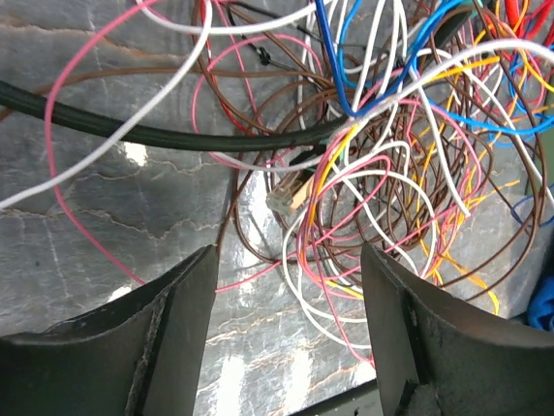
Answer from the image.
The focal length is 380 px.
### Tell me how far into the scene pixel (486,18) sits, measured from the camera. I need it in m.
Approx. 0.202 m

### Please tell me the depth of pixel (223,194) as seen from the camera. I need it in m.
Approx. 0.163 m

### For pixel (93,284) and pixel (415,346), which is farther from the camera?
Pixel (93,284)

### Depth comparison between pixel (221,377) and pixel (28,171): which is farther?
Pixel (221,377)

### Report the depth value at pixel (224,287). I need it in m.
Approx. 0.164 m

